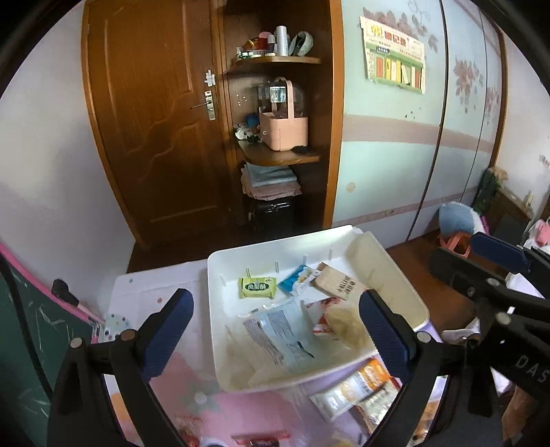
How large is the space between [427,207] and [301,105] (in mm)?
1141

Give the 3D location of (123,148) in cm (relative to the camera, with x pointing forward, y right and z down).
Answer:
(104.0, -97.9, -55.5)

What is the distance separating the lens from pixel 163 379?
0.264 m

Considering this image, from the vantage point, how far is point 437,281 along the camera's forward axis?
1134mm

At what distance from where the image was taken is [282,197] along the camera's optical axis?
1146 millimetres

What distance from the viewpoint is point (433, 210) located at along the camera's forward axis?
1.288 metres

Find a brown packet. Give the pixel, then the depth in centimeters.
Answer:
(340, 283), 39.6 centimeters

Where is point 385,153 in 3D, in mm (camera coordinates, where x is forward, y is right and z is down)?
(859, 537, -383)

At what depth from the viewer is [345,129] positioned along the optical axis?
73.9 cm

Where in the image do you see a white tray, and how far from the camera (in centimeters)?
(395,272), 32.4 centimeters

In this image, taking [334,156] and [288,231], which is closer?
[334,156]

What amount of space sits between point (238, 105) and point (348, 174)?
0.783 m

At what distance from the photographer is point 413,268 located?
1242 millimetres

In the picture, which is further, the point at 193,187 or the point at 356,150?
the point at 193,187

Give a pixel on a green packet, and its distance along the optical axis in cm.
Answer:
(256,287), 39.7 cm

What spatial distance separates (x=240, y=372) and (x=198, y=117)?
1299 mm

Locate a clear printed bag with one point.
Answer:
(278, 330)

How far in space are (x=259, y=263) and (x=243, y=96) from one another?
43.86 inches

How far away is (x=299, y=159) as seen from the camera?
0.845m

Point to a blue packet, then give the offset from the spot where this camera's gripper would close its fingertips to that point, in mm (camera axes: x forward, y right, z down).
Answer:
(294, 279), offset (272, 42, 55)

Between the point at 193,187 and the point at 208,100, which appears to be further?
the point at 193,187

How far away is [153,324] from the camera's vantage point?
0.076 metres

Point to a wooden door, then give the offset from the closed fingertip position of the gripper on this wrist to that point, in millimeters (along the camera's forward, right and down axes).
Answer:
[154, 113], offset (859, -724, -761)
